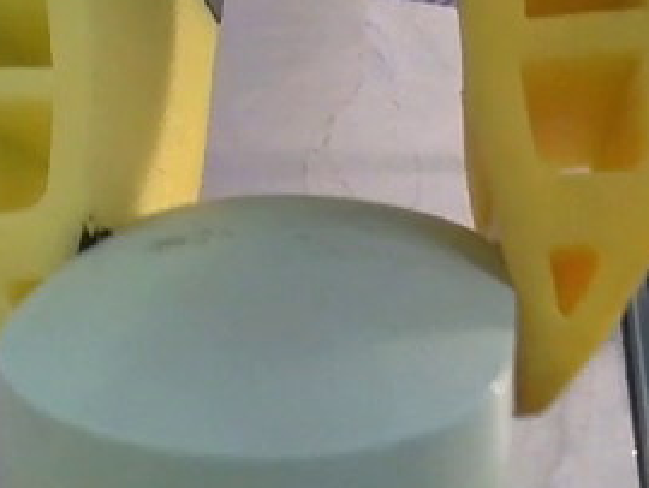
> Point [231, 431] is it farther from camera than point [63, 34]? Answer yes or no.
No.
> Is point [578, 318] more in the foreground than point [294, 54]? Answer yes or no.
Yes.
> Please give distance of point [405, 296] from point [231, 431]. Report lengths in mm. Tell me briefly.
Approximately 23 millimetres.
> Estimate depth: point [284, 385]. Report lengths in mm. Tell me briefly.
Depth: 62 millimetres.
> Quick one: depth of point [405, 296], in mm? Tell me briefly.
Around 76 millimetres.
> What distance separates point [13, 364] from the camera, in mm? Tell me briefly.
Around 67 millimetres.
